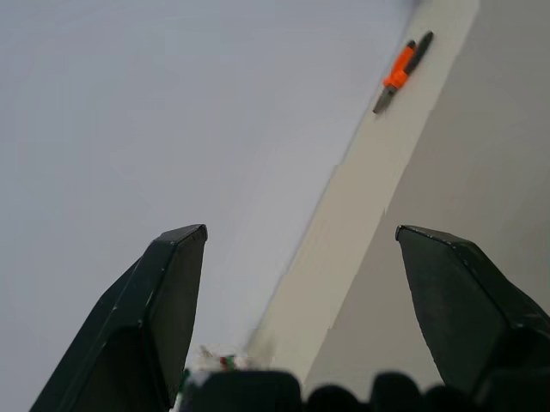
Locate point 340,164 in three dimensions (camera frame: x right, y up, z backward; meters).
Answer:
(0.130, 0.089, -0.689)

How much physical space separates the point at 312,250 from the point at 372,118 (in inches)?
10.84

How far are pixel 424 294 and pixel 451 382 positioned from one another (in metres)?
0.021

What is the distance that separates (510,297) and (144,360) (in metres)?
0.070

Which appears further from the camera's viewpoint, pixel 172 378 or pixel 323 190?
pixel 323 190

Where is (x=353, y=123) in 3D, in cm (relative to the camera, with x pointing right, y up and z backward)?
(15.9, 17.6, -69.9)

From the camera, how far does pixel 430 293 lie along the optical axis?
0.084 meters

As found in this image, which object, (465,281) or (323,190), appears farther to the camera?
(323,190)

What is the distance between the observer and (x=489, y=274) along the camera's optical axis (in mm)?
70

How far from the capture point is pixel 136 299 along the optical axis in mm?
64

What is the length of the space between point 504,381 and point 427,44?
623 millimetres

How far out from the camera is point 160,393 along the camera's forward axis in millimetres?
67

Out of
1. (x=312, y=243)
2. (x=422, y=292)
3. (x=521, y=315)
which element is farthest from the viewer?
(x=312, y=243)

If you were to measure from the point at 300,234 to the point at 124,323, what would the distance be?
61.9 cm

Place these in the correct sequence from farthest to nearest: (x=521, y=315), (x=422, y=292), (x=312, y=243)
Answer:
(x=312, y=243) > (x=422, y=292) > (x=521, y=315)

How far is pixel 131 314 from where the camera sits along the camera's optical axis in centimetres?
6.1

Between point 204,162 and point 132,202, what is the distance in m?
0.140

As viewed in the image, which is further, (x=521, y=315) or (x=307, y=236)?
(x=307, y=236)

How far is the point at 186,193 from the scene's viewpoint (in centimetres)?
60.3

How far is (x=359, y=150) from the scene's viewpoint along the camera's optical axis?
0.616 meters

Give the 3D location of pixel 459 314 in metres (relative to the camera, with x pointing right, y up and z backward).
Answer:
(0.039, -0.023, -0.072)

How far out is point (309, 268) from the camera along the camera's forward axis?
0.569m

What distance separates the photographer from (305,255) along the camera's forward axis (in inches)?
24.18
